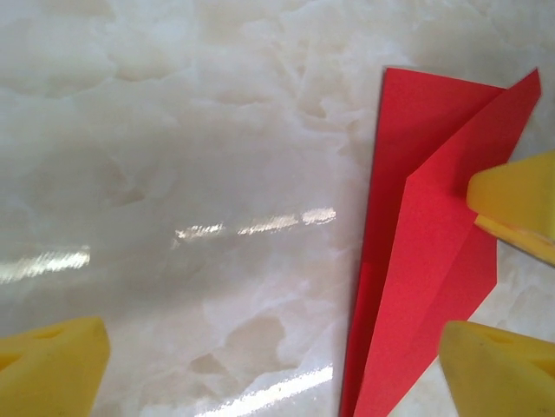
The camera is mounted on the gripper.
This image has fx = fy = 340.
### Compare the point at (67, 254) with the point at (297, 104): which one is closer to the camera?
the point at (67, 254)

### Compute the norm of the vector from the plane near (425, 252) to the point at (231, 201).
98 mm

### What depth would a depth sensor at the camera report for the plane near (425, 252)?
165 mm

### Next, the distance between the point at (321, 268) and the point at (67, 254).
99 mm

### In terms of distance from the camera, does the point at (522, 19) exceed the point at (231, 201)?
yes

